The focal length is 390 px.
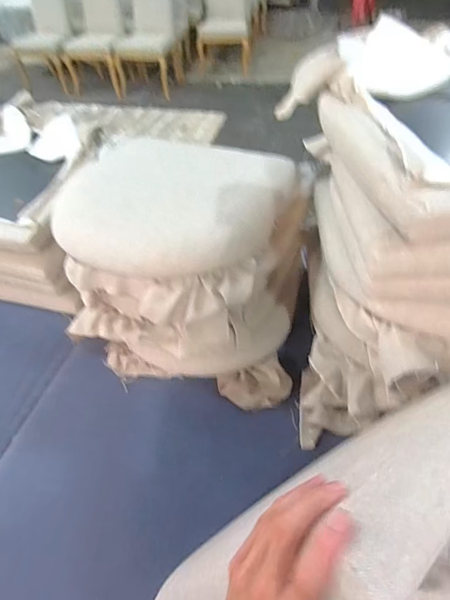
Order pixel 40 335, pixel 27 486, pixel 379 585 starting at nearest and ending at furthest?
pixel 379 585, pixel 27 486, pixel 40 335

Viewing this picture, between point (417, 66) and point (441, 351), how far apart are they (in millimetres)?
422

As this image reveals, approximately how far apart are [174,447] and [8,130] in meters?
1.014

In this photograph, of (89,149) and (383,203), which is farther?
(89,149)

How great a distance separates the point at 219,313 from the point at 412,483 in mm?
451

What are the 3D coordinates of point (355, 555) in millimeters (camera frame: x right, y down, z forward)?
(76, 149, 230)

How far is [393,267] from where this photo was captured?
18.23 inches

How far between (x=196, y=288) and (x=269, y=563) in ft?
1.499

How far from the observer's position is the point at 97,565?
66.3 cm

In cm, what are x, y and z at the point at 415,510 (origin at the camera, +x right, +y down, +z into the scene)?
(12.6, 13.9, 26.0)

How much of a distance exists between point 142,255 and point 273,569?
488 millimetres

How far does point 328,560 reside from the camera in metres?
0.238

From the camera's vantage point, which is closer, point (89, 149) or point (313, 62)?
point (313, 62)

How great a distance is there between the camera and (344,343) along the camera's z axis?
29.43 inches

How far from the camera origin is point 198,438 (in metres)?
0.795

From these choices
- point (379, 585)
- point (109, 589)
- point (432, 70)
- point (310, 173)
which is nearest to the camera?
point (379, 585)

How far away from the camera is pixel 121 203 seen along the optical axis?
70.5cm

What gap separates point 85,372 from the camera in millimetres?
905

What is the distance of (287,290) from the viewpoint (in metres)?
0.986

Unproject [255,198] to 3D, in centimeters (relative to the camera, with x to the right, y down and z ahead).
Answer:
(5.9, -19.4, 73.5)

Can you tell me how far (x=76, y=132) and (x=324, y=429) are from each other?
0.979 m

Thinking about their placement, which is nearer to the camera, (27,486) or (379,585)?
(379,585)

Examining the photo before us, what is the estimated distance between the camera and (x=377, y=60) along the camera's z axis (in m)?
0.572
